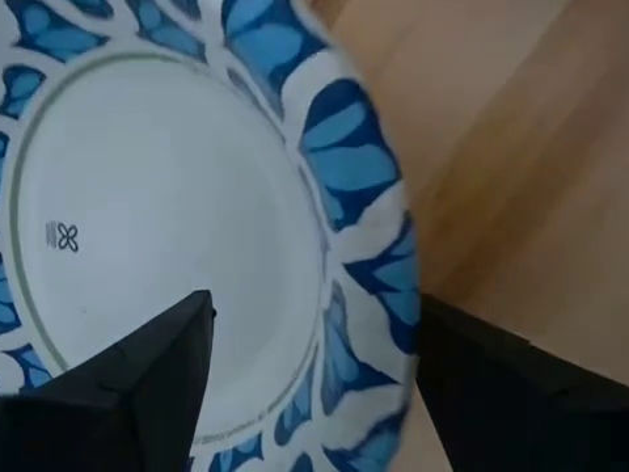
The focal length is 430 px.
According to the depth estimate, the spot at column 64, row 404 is 4 centimetres from the camera.
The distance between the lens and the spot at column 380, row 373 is 8 centimetres.
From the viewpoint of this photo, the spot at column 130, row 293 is 15 centimetres away.
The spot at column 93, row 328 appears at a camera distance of 16 centimetres.
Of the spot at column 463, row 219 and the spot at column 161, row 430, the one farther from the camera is the spot at column 463, row 219.
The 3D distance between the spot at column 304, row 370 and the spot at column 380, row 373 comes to 5 centimetres.
